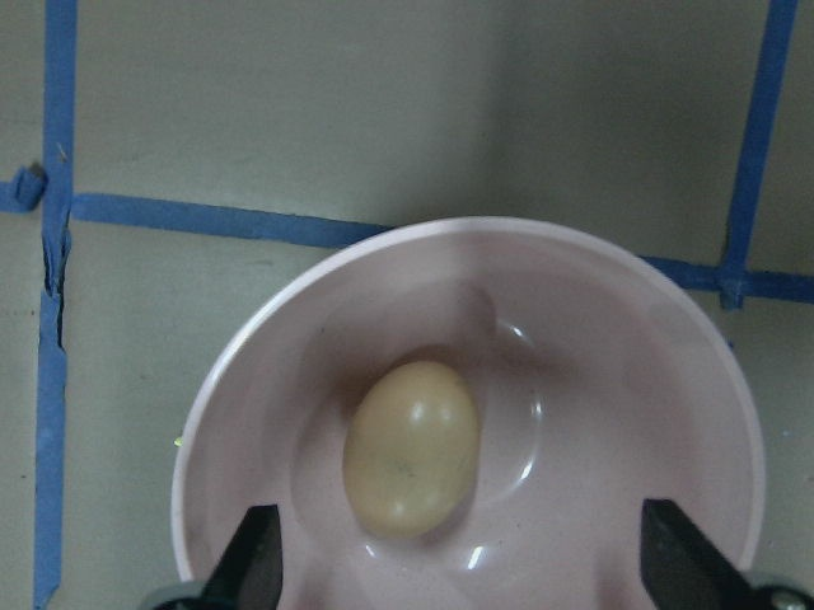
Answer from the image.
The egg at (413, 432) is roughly 4.1 cm across.
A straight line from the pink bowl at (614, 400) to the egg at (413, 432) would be 6.5 cm long.
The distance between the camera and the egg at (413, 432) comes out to 17.4 cm.
